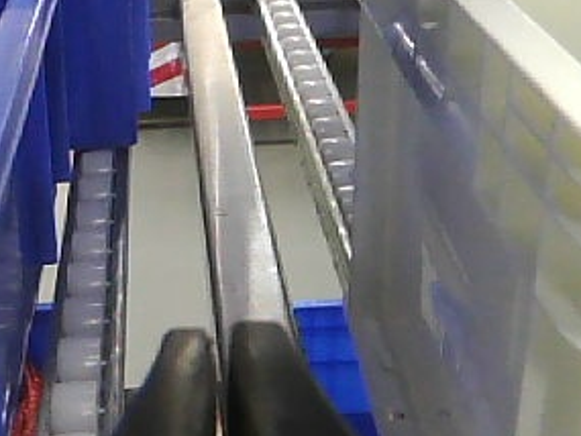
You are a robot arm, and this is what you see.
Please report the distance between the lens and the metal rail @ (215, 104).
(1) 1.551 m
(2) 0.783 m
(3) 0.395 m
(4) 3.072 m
(2) 0.783 m

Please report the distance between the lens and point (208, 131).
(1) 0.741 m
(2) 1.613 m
(1) 0.741 m

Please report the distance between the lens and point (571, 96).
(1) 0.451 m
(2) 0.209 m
(2) 0.209 m

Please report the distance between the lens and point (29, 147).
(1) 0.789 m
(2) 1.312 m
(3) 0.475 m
(3) 0.475 m

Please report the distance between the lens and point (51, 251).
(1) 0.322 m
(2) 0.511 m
(2) 0.511 m

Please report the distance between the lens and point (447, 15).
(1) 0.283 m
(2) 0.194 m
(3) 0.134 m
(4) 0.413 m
(1) 0.283 m

